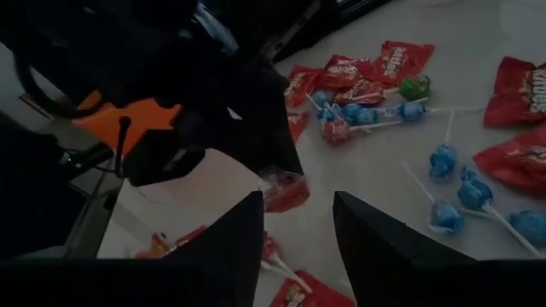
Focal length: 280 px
right shift needed to reach the red packet seen at (513, 161)?

Yes.

Would moving the gripper 15 centimetres in its pointing direction leave it still before the red packet seen at (513, 161)?

No.

